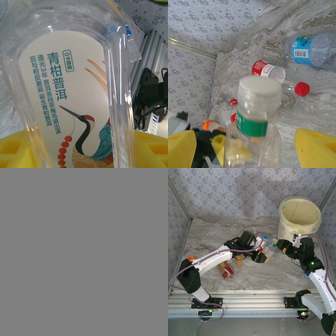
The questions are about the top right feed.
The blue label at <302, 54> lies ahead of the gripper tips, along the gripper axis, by 0.228 m.
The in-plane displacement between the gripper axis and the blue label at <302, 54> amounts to 0.129 m to the right and 0.004 m up.
